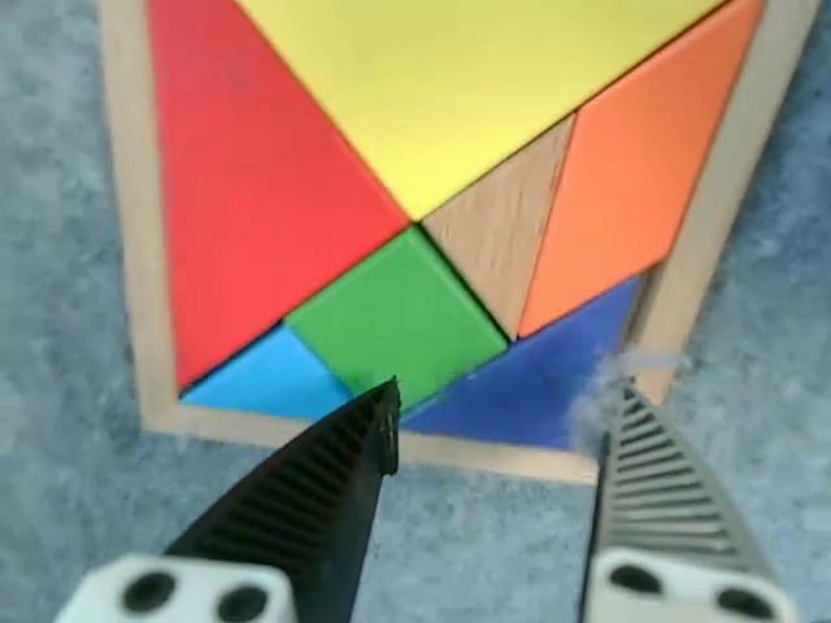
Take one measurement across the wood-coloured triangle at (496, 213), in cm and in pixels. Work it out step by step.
Actual span ≈ 2.0 cm
Edges: (449, 201), (546, 227)
Span in the image = √((546 − 449)² + (227 − 201)²) = 100 px
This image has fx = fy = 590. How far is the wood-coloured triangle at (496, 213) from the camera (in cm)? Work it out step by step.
Distance from the camera = focal length × actual span ÷ span in the image = 590 × 2.0 ÷ 100 = 11.8 cm
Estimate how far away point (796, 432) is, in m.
0.150
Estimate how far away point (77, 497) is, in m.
0.164
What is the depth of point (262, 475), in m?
0.097
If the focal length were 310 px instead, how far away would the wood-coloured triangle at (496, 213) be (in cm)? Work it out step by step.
Distance from the camera = focal length × actual span ÷ span in the image = 310 × 2.0 ÷ 100 = 6.2 cm
